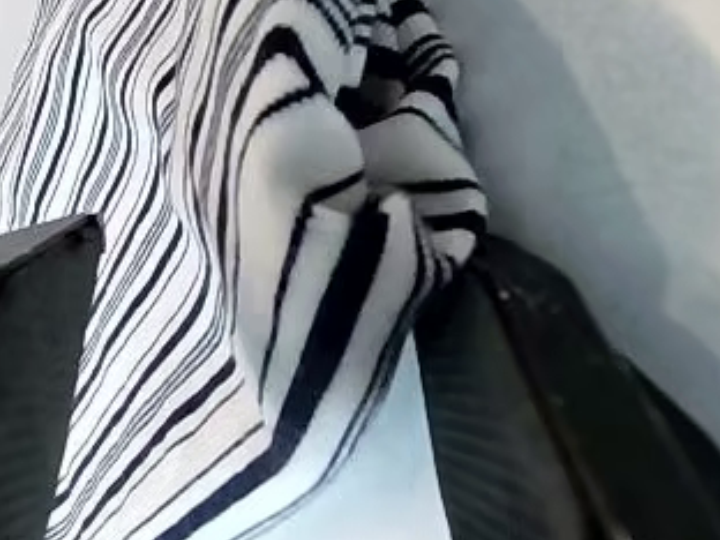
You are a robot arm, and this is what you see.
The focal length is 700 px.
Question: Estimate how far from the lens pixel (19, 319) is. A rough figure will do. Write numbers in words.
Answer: seven centimetres

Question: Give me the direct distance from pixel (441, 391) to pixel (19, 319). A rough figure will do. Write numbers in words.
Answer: five centimetres

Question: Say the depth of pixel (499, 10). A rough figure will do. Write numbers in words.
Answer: nine centimetres

